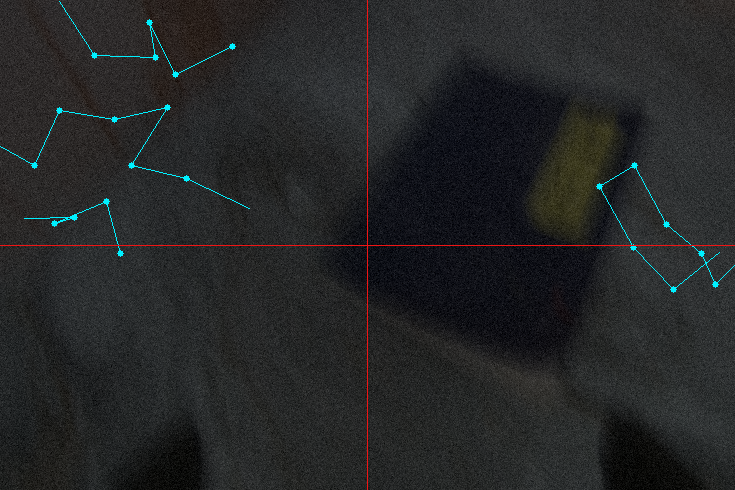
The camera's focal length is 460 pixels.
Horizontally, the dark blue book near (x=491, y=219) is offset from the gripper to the right.
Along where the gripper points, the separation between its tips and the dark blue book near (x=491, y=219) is 6.0 inches.
